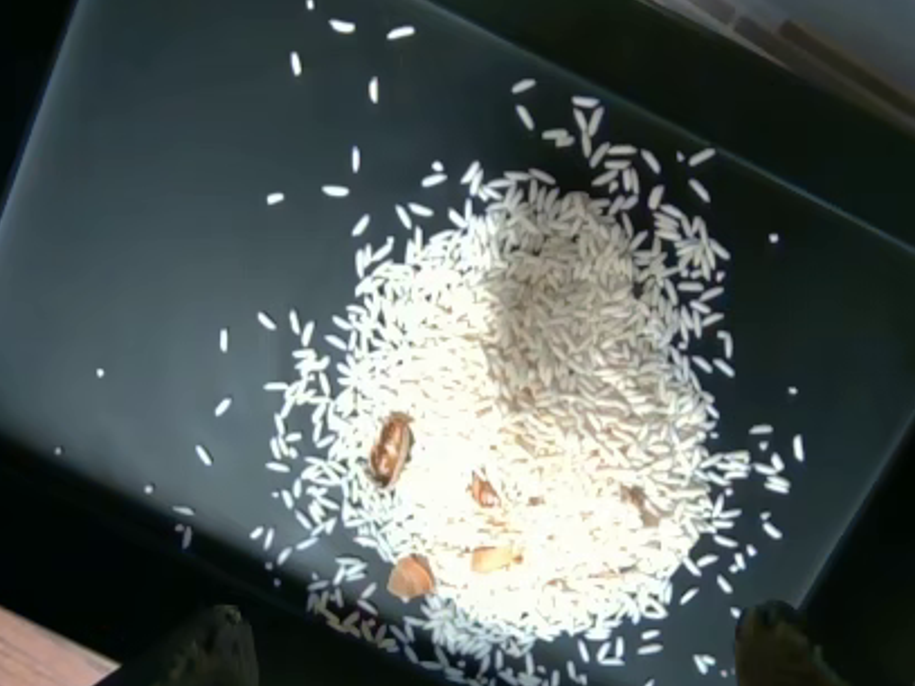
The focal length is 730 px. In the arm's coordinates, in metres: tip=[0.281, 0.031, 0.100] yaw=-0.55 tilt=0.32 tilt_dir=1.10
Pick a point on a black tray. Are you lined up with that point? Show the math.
Black tray: pixel (102, 203)
Spot straight below the gripper: (495, 455)
Offset right in the image ≈ -0.108 m
Offset up in the image ≈ 0.067 m
Image right, in the arm's axes = (cos(yaw), sin(yaw)) = (cos(-0.55), sin(-0.55)) = (0.853, -0.523)
Image up, in the arm's axes = (-sin(yaw), cos(yaw)) = (0.523, 0.853)
Move = offset right × image right + offset up × image up = -0.108 × (0.853, -0.523) + 0.067 × (0.523, 0.853) = (-0.057, 0.114) m
New position = tip + move = (0.281, 0.031) + (-0.057, 0.114) = (0.224, 0.145) m
Distance to move = √((-0.057)² + 0.114²) = 0.127 m
Lined up (within 0.02 m)? 0.127 ≥ 0.02, so no
